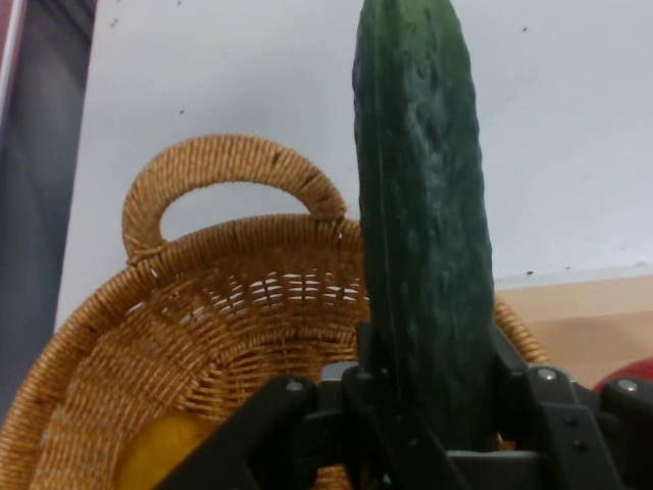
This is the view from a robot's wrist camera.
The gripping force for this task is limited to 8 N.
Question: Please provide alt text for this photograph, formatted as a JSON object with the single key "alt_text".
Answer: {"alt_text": "A black gripper holding a dark green cucumber above a woven basket on a white surface."}

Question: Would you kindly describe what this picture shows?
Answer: A black gripper is holding a cucumber upright in the frame, with a woven wicker basket containing a yellow-orange object beneath it and a white surface behind.

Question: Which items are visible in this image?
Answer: A cucumber, a black gripper, a woven basket with a handle, a yellow-orange object and part of a red object are visible.

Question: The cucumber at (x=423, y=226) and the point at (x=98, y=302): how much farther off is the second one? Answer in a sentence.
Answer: The gap is 17.0 cm.

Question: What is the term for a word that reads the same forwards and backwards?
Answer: A palindrome.

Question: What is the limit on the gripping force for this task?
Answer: The gripping force is limited to 8 N.

